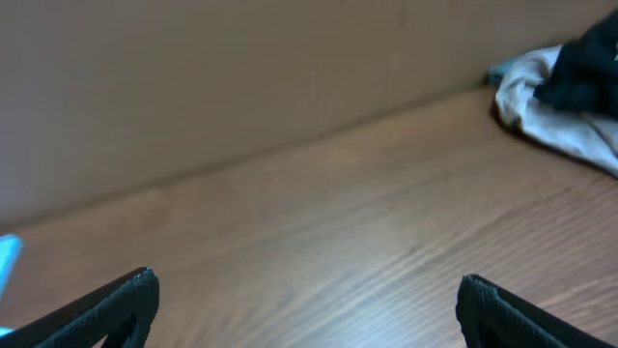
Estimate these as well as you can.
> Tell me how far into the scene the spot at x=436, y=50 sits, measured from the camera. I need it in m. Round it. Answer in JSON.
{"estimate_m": 0.52}
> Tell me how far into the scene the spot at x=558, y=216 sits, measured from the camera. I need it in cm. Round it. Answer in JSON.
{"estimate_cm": 44}
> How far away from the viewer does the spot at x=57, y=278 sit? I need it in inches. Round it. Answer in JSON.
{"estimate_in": 17}
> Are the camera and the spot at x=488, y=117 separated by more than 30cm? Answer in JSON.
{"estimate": true}
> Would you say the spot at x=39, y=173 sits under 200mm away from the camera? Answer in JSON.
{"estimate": false}
